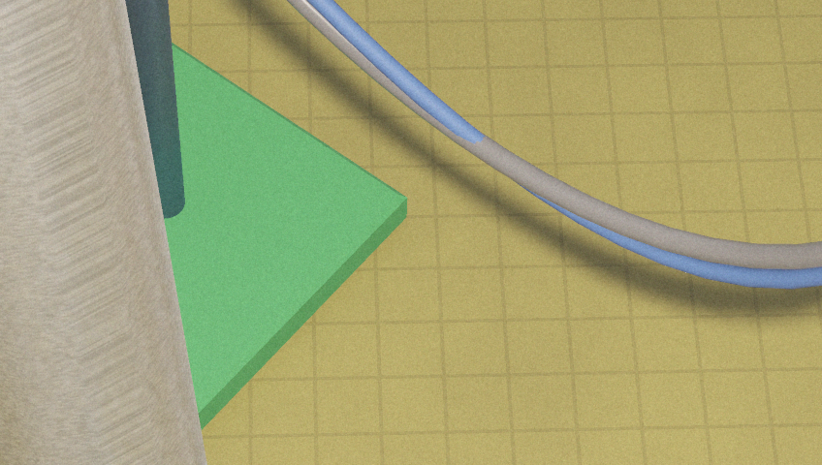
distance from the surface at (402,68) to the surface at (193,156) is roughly 17.1 cm
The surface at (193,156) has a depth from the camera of 84.1 cm.
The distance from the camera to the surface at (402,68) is 68.4 cm.
